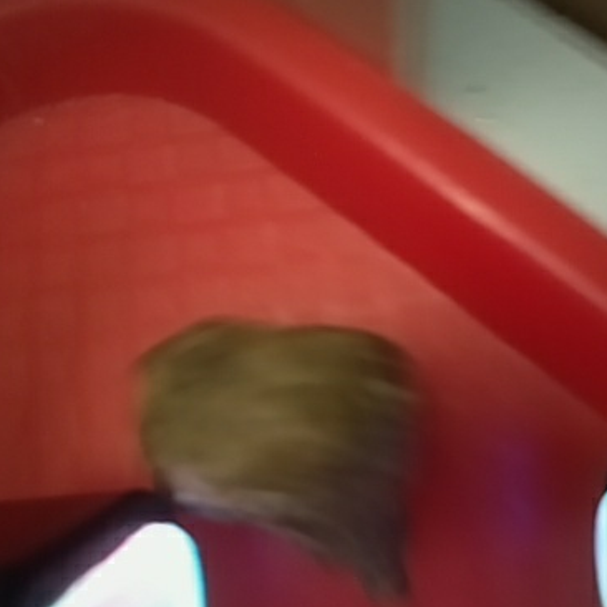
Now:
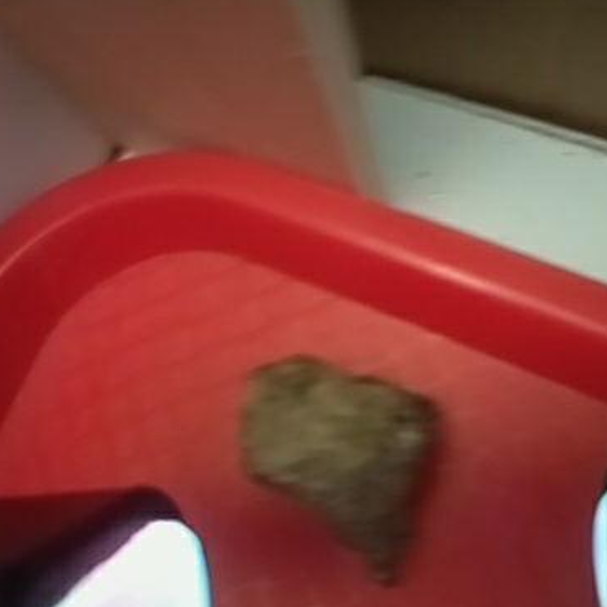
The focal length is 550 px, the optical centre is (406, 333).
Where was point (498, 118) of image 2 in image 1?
[585, 49]
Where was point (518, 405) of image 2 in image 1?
[516, 407]
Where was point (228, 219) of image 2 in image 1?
[213, 67]
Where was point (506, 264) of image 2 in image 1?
[562, 227]
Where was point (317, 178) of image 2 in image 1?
[345, 42]
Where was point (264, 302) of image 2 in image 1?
[233, 190]
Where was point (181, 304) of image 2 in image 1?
[127, 163]
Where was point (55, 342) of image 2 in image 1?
out of view
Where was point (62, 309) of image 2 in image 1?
out of view
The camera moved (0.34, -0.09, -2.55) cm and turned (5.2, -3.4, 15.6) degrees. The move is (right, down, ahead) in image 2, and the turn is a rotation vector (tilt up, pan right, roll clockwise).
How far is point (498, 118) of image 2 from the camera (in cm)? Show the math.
In image 1: (585, 49)
Lens distortion: too large to triangulate
Depth by eye ≈ 12.8 cm
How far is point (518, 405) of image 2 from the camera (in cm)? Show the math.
In image 1: (516, 407)
Lens distortion: small
Without the rotation = (516, 407) rotated by (-5.2, 3.4, -15.6) degrees = (575, 421)
Parallax in x = 575 - 518 = 57 px
Pixels from centre = 575 - 406 = 169 px
Depth = (focal length · move right - pixels from centre · move ahead) / parallax = (550 · 0.34 - 169 · (-2.55)) / 57 = (187 - (-430.95)) / 57 = 617.95 / 57 = 10.8 cm
